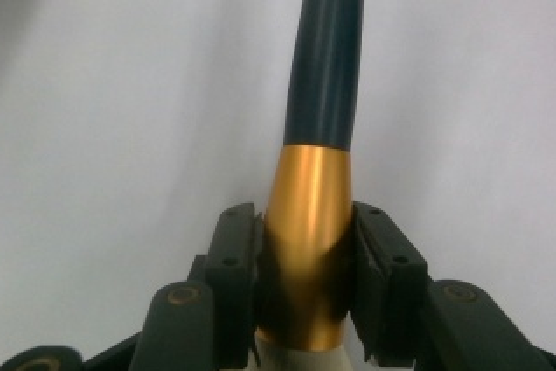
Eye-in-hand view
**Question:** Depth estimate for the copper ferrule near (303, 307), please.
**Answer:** About 82 mm

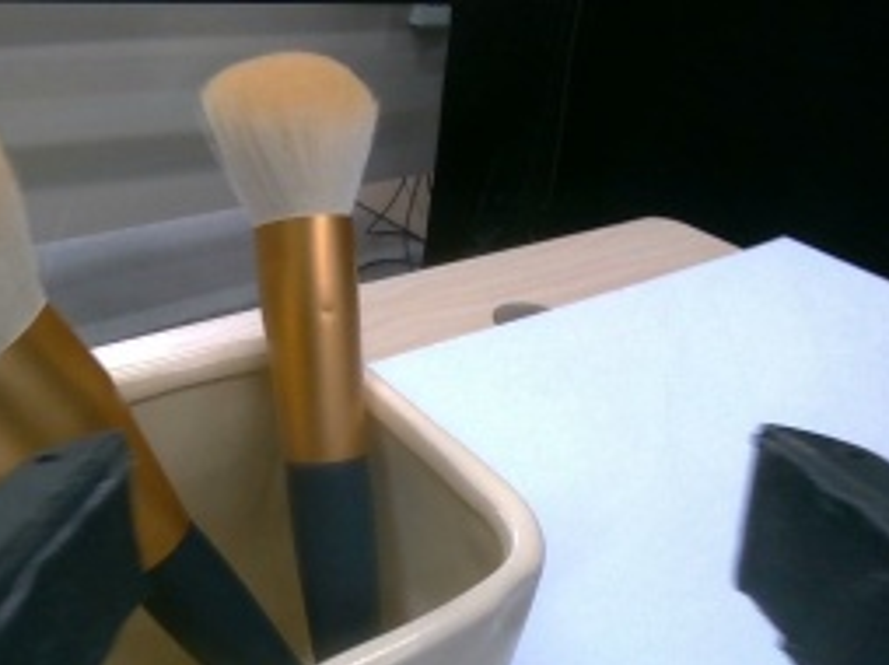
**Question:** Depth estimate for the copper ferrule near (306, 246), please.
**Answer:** About 138 mm

